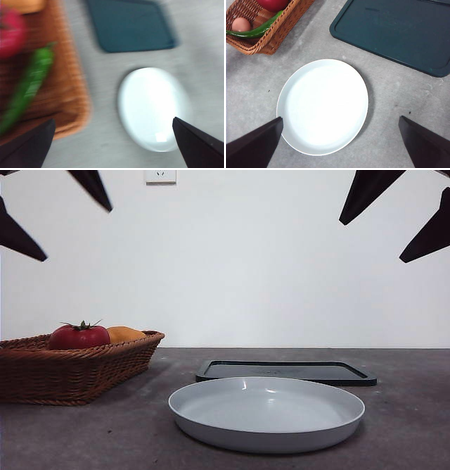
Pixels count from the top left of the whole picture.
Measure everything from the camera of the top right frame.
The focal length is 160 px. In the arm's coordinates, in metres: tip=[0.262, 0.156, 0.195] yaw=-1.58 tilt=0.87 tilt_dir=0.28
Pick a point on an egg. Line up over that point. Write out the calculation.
Egg: at (241, 24)
Where the gripper would land: (372, 142)
Error right in the image ≈ -0.310 m
Error up in the image ≈ 0.290 m
Image right, in the arm's axes = (cos(yaw), sin(yaw)) = (cos(-1.58), sin(-1.58)) = (-0.009, -1.000)
Image up, in the arm's axes = (-sin(yaw), cos(yaw)) = (1.000, -0.009)
Move = error right × image right + error up × image up = -0.310 × (-0.009, -1.000) + 0.290 × (1.000, -0.009) = (0.293, 0.307) m
Goal = tip + move = (0.262, 0.156) + (0.293, 0.307) = (0.555, 0.463) m
Distance to move = √(0.293² + 0.307²) = 0.424 m
Lined up before moving (within 0.02 m)? 0.424 ≥ 0.02, so no
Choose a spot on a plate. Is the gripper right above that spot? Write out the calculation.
Plate: at (322, 106)
Where the gripper would land: (372, 142)
Error right in the image ≈ -0.091 m
Error up in the image ≈ 0.066 m
Image right, in the arm's axes = (cos(yaw), sin(yaw)) = (cos(-1.58), sin(-1.58)) = (-0.009, -1.000)
Image up, in the arm's axes = (-sin(yaw), cos(yaw)) = (1.000, -0.009)
Move = error right × image right + error up × image up = -0.091 × (-0.009, -1.000) + 0.066 × (1.000, -0.009) = (0.067, 0.090) m
Goal = tip + move = (0.262, 0.156) + (0.067, 0.090) = (0.329, 0.246) m
Distance to move = √(0.067² + 0.090²) = 0.112 m
Lined up (within 0.02 m)? 0.112 ≥ 0.02, so no
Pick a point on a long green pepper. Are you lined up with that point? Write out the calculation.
Long green pepper: at (255, 31)
Where the gripper would land: (372, 142)
Error right in the image ≈ -0.262 m
Error up in the image ≈ 0.262 m
Image right, in the arm's axes = (cos(yaw), sin(yaw)) = (cos(-1.58), sin(-1.58)) = (-0.009, -1.000)
Image up, in the arm's axes = (-sin(yaw), cos(yaw)) = (1.000, -0.009)
Move = error right × image right + error up × image up = -0.262 × (-0.009, -1.000) + 0.262 × (1.000, -0.009) = (0.264, 0.260) m
Goal = tip + move = (0.262, 0.156) + (0.264, 0.260) = (0.526, 0.416) m
Distance to move = √(0.264² + 0.260²) = 0.371 m
Lined up (within 0.02 m)? 0.371 ≥ 0.02, so no
